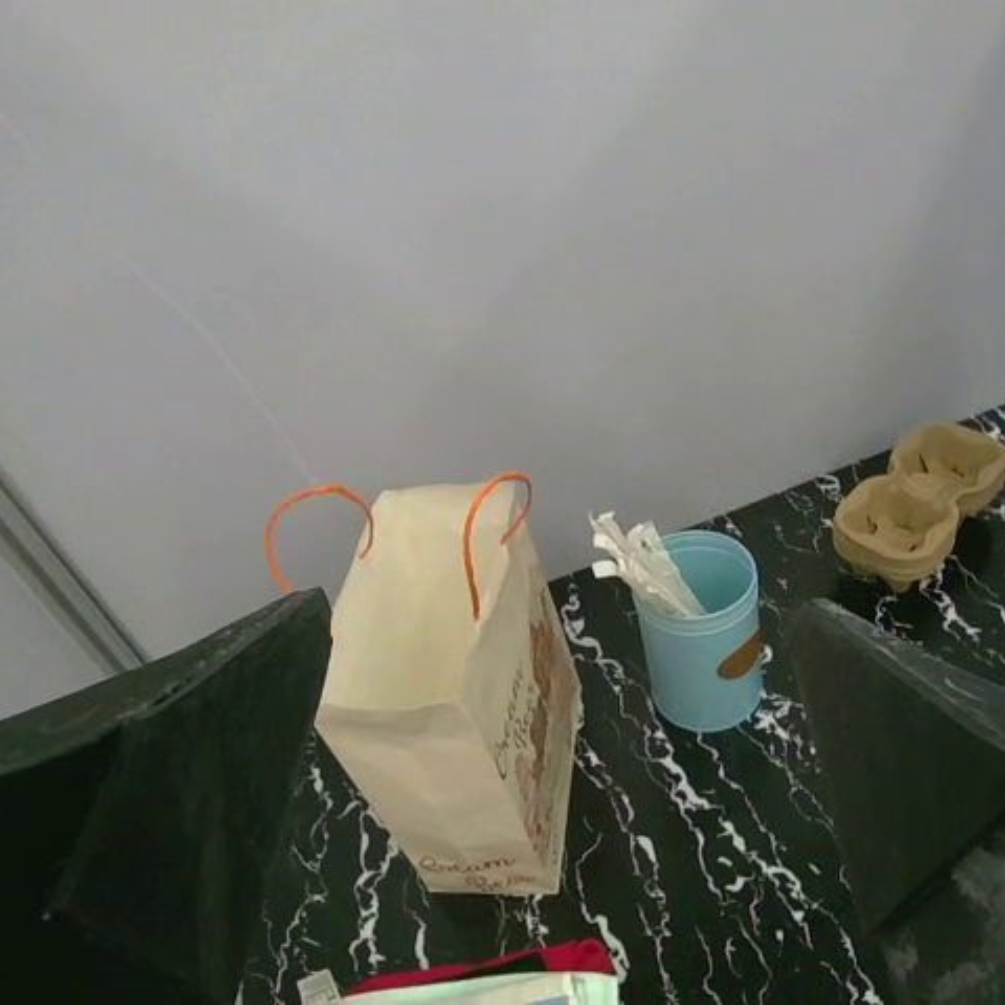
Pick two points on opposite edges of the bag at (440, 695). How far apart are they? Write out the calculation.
Real size ≈ 33.6 cm
Edge pixels: (392, 490), (487, 893)
Size in pixels = √((487 - 392)² + (893 - 490)²) = 414 px
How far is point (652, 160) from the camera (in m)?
0.69
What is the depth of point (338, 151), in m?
0.61
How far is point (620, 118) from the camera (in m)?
0.66
